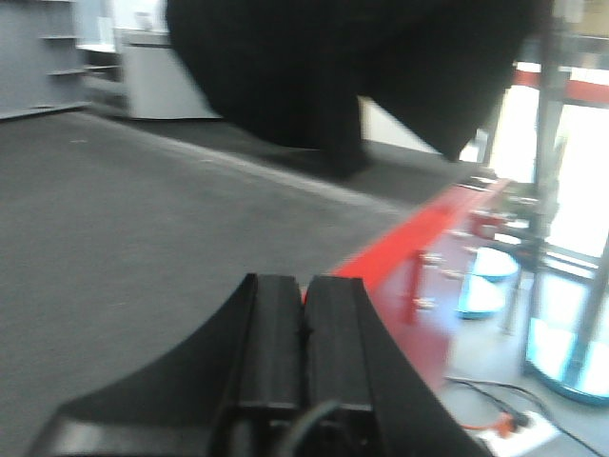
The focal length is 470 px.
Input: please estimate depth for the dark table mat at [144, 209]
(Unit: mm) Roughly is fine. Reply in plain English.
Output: 566 millimeters from the camera.
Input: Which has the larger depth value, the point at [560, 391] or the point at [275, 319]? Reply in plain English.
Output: The point at [560, 391] is the more distant one.
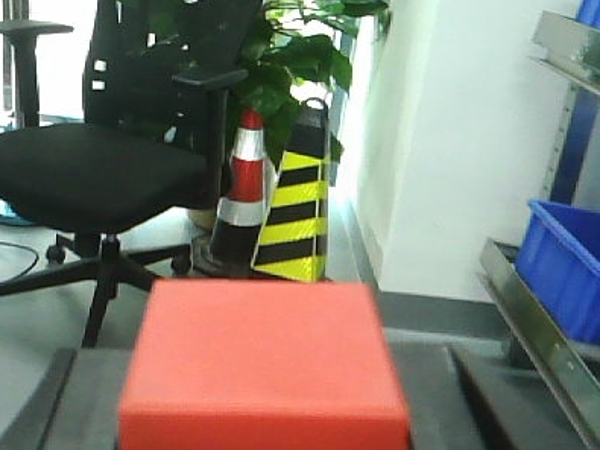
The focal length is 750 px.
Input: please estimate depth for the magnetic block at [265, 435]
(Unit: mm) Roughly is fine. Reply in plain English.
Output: 80 millimeters from the camera.
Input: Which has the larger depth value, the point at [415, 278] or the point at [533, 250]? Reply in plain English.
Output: The point at [415, 278] is the more distant one.
